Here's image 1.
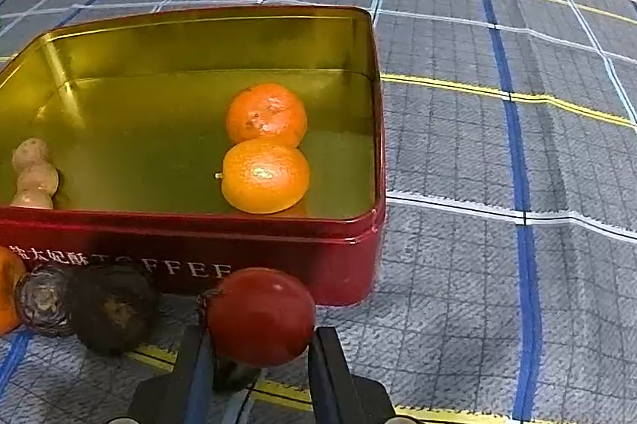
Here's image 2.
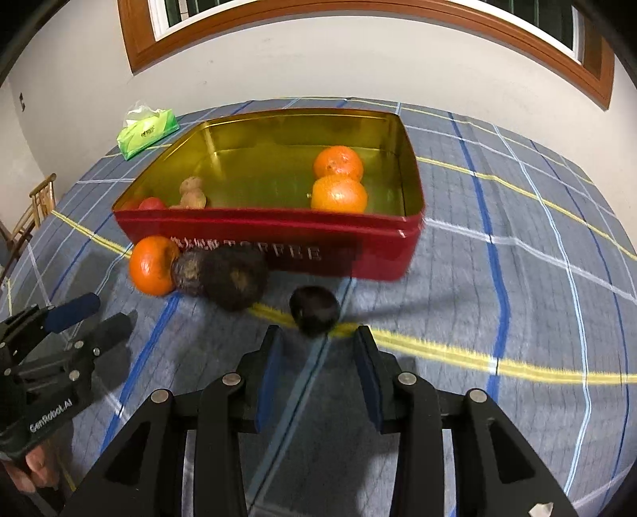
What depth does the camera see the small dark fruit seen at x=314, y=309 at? Around 11.9 centimeters.
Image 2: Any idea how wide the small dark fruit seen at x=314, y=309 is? Around 2.4 centimeters.
